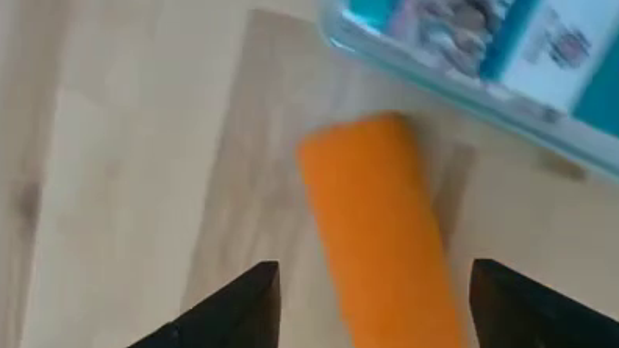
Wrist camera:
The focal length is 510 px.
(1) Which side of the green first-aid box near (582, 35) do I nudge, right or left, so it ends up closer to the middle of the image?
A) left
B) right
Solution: B)
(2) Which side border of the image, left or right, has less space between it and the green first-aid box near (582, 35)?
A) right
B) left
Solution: A)
